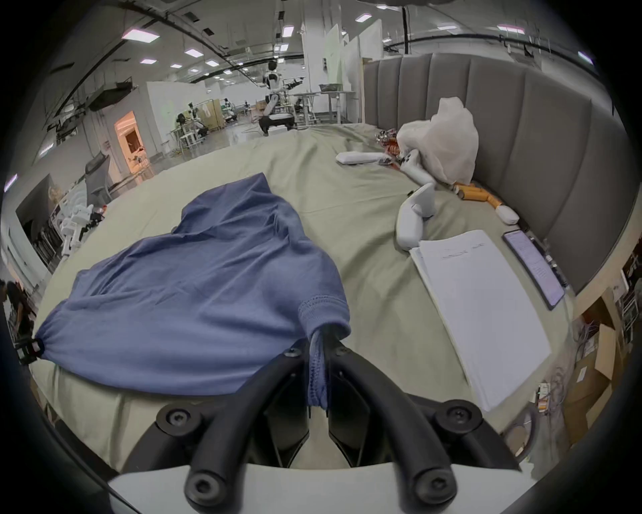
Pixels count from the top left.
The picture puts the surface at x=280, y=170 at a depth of 432 mm.
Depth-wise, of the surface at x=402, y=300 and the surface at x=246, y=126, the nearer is the surface at x=402, y=300.
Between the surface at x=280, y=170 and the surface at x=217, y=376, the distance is 440 mm.
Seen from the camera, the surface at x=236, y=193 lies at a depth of 307 mm.
